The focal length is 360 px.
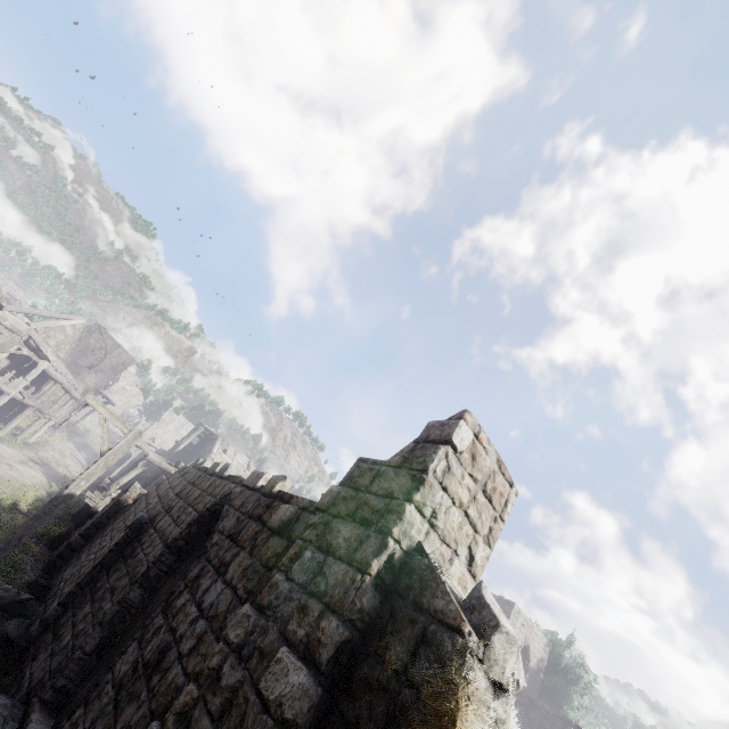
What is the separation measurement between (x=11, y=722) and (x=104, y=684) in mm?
2464

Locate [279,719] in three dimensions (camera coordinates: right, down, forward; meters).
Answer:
(-0.58, 2.43, 2.49)

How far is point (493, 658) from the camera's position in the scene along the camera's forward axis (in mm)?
2348

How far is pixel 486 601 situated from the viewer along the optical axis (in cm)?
275

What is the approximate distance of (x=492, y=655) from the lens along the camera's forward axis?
98.0 inches

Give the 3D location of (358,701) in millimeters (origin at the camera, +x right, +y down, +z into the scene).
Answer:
(-44, 2370, 2566)

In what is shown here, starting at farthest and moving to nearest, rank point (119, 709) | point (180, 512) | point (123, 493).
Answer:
point (123, 493) > point (180, 512) > point (119, 709)

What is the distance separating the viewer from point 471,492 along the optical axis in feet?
12.6

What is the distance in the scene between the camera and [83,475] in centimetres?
794

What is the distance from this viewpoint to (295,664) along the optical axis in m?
2.68

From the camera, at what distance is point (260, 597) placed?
365cm

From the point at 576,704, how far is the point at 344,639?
39727mm

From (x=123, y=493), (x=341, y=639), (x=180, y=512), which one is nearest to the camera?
(x=341, y=639)

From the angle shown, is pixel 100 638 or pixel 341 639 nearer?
pixel 341 639

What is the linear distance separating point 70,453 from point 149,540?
3917 centimetres

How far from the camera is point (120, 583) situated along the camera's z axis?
7.64m

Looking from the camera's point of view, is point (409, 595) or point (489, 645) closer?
point (489, 645)

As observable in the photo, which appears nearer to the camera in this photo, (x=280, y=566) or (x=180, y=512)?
(x=280, y=566)

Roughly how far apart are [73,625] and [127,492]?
6967 mm

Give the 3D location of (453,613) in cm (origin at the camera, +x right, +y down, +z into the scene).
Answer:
(65, 180, 263)

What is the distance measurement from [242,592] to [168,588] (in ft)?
10.7

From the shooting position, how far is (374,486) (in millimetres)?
3932

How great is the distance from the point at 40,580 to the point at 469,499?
48.4ft
